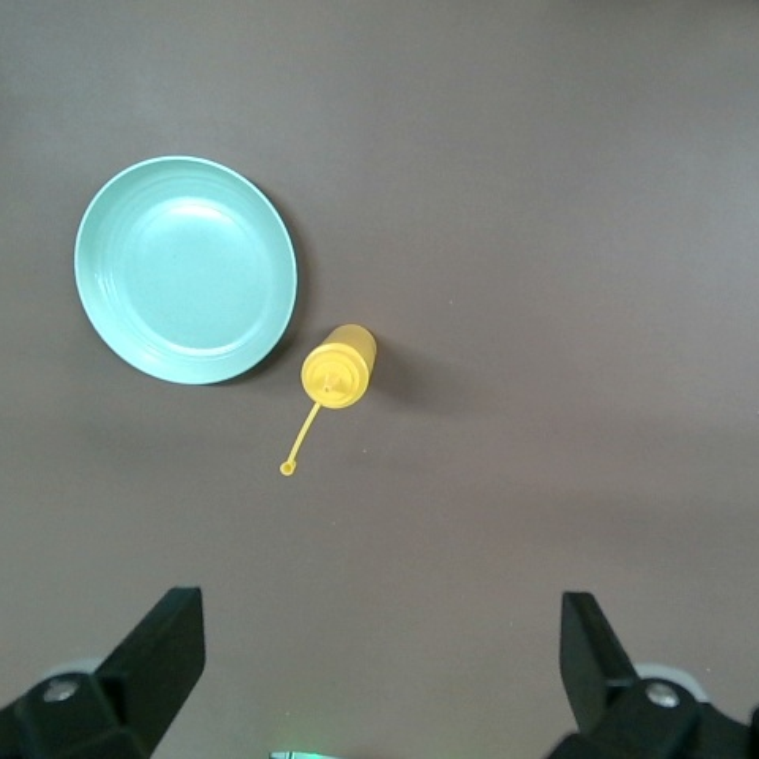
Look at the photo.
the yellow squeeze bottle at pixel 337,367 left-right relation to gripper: left
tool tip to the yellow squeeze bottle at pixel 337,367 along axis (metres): 0.268
